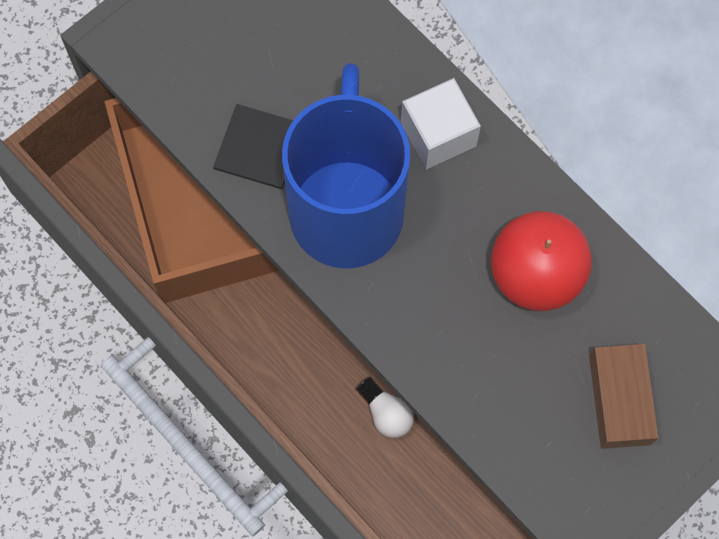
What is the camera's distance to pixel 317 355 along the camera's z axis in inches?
39.70

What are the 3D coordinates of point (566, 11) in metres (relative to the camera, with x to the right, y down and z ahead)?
(0.288, -0.359, 2.051)

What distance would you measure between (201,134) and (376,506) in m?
0.271

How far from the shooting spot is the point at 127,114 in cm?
103.1

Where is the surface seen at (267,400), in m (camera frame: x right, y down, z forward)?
(-0.062, 0.089, 0.999)

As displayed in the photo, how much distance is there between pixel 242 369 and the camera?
3.298ft

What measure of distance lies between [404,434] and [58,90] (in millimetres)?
436

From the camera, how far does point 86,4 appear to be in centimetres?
122.4

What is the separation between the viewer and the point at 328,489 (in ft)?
2.970

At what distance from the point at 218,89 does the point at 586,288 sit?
10.52 inches

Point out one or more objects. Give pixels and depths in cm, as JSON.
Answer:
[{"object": "mug", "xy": [345, 173], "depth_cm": 92.9}]

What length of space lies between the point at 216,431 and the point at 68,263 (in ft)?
0.589

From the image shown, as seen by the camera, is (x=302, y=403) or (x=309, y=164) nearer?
(x=309, y=164)

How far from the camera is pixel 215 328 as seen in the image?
1.014m

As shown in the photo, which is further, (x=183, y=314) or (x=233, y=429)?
(x=183, y=314)

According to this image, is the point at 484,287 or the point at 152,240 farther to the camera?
the point at 152,240

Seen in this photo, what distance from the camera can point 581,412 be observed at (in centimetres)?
88.9

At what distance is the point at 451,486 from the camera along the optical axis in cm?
98.2
